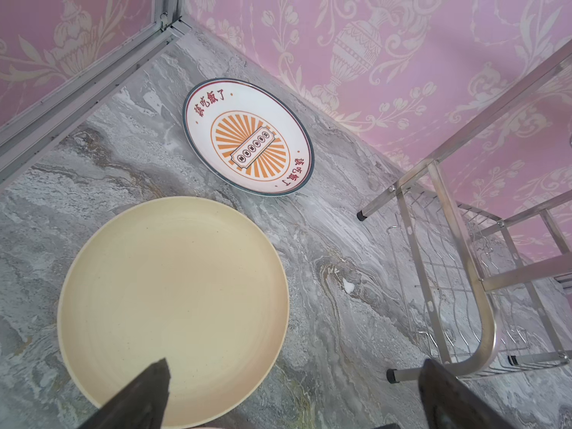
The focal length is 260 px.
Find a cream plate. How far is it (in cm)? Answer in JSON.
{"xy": [175, 289], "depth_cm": 26.1}
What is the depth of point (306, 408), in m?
0.277
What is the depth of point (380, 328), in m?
0.368
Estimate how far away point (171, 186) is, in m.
0.309
